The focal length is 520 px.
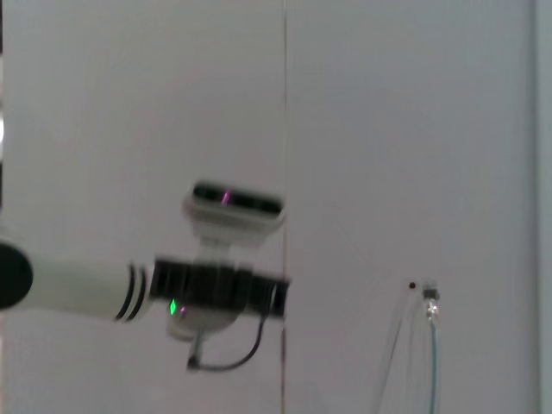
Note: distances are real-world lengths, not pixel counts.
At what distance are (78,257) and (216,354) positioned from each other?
0.242 metres

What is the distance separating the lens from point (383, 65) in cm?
78.5

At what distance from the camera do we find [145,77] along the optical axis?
76.4 cm

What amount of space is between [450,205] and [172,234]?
16.36 inches

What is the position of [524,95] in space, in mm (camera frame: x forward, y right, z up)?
(793, 366, 170)

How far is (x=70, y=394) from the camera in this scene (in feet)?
2.428

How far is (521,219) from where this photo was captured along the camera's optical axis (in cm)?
79.0

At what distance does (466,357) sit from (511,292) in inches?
4.63

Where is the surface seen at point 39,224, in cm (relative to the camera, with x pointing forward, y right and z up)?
(74.9, -34.5, -2.4)

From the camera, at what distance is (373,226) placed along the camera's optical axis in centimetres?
78.2

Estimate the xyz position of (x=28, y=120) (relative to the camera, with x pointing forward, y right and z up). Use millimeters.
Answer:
(754, -362, 126)

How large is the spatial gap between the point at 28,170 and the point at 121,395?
0.346m

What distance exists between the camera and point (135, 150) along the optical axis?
76.2 centimetres

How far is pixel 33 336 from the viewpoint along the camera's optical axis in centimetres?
74.2

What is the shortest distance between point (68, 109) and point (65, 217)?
0.157 m

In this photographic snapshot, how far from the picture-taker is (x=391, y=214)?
2.571ft

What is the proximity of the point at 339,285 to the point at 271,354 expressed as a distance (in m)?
0.142

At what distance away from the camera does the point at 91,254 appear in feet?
2.466
